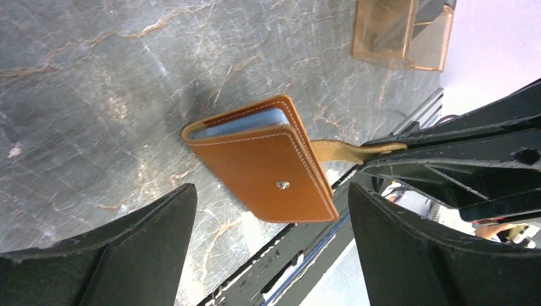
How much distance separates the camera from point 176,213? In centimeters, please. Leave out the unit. 11.6
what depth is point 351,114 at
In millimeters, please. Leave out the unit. 350
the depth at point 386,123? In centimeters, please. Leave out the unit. 44.2
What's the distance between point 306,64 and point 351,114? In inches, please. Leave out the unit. 4.6
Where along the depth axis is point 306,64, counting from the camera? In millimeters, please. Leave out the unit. 263
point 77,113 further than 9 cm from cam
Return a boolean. True
